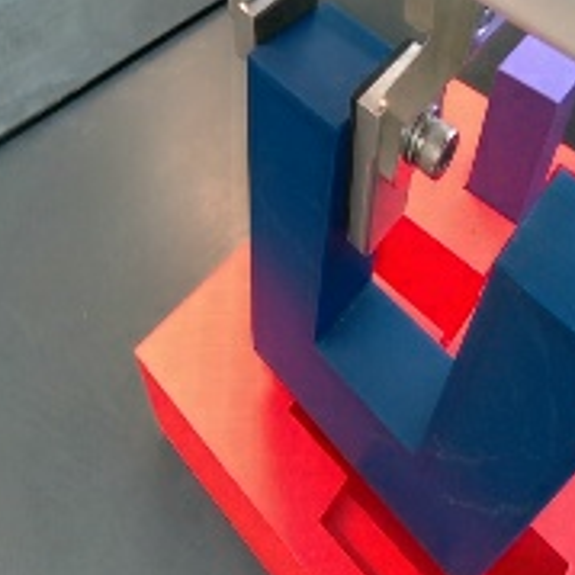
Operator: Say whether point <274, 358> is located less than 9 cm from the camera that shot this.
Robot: no
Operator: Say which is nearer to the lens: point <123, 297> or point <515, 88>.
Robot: point <515, 88>
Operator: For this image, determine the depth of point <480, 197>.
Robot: 26.0 cm
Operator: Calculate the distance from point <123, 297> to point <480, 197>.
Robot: 20.6 cm
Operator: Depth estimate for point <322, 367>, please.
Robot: 17.0 cm
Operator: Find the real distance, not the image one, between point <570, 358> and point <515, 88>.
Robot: 15.4 cm
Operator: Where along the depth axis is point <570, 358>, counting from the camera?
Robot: 9.6 cm
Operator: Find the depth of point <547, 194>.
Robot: 11.0 cm
